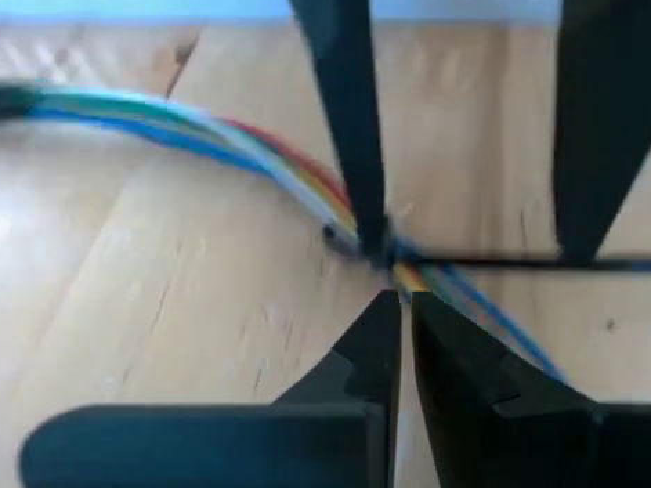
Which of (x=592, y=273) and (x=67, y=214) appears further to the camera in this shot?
(x=67, y=214)

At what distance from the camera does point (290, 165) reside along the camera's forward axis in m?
0.145

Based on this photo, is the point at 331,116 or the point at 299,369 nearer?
the point at 331,116

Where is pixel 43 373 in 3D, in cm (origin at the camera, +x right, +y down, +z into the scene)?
(-7.5, 3.5, 12.7)

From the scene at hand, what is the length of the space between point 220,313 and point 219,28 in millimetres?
137

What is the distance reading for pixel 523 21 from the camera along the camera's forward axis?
190 mm

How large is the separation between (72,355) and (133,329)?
1.7cm

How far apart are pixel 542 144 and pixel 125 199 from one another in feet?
0.479

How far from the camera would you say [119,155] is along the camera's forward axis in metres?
0.167

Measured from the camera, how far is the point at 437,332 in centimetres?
8.1

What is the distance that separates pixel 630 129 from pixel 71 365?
5.72 inches

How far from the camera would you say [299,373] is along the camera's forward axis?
120mm

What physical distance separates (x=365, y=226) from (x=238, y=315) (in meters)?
0.056

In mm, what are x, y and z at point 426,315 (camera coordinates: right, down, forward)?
(20, 14, 89)

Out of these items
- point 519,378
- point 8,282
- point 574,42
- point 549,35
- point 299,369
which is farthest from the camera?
point 549,35

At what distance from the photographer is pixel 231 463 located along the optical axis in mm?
37

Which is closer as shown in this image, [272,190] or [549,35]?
[272,190]

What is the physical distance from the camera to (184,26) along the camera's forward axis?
0.675ft

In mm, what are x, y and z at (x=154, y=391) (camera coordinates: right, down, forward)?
(-44, 39, 121)

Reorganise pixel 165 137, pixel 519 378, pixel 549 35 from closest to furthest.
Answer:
pixel 519 378, pixel 165 137, pixel 549 35

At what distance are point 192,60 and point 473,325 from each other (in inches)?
6.53

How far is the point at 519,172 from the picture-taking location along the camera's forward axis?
5.85 inches

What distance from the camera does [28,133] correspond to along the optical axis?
17.6 centimetres
